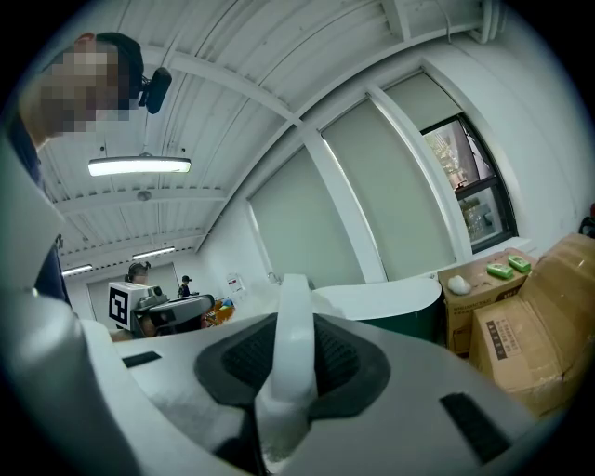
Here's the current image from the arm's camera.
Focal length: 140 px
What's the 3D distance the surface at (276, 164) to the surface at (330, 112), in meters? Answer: ~1.031 m
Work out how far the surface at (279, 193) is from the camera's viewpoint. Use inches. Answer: Its depth is about 83.8 in.
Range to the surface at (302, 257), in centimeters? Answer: Depth: 204.6 cm.
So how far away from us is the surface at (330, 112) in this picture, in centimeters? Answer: It's 132.0 cm away.
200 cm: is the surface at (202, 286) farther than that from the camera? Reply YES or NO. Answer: YES
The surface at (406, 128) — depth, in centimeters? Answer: 89.7 cm from the camera.
